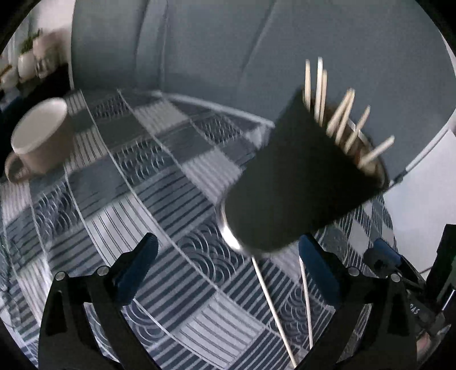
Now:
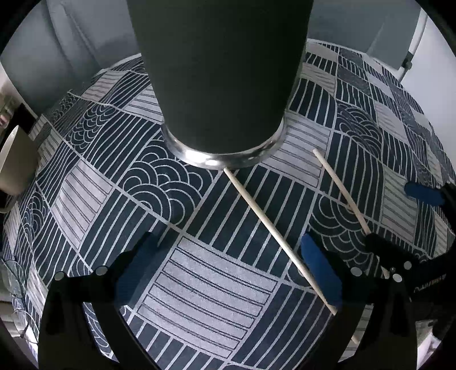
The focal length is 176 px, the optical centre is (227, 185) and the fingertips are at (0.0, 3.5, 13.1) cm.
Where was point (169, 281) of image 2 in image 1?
[204, 318]
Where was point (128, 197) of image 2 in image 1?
[183, 256]
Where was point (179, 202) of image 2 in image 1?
[221, 271]
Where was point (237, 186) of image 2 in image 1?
[256, 270]
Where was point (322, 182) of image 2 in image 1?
[300, 278]
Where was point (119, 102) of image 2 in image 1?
[178, 155]
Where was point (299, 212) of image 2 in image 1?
[283, 293]
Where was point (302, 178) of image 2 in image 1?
[290, 274]
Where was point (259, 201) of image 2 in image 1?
[265, 282]
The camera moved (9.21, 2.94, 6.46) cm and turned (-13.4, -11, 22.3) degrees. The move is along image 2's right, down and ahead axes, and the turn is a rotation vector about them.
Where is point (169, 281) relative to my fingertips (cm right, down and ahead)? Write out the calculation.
Same point in image 1: (204, 318)
Lens distortion: too large to triangulate
Depth by eye ≈ 10.2 cm
Right of the camera ≈ -3.9 cm
Down from the camera ≈ 6.5 cm
From the fingertips = (right, down, depth) - fingertips = (-3.9, 6.5, 10.2) - (0.0, 3.5, 13.1) = (-3.9, 3.0, -2.9) cm
Between the fingers? no
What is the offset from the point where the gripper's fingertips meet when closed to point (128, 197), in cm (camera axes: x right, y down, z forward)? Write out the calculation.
Same point in image 1: (183, 256)
Lens distortion: too large to triangulate
Depth by eye ≈ 12.7 cm
Right of the camera ≈ -8.1 cm
Down from the camera ≈ 1.0 cm
From the fingertips = (right, down, depth) - fingertips = (-8.1, 1.0, 12.7) - (0.0, 3.5, 13.1) = (-8.1, -2.5, -0.4) cm
Between the fingers? no
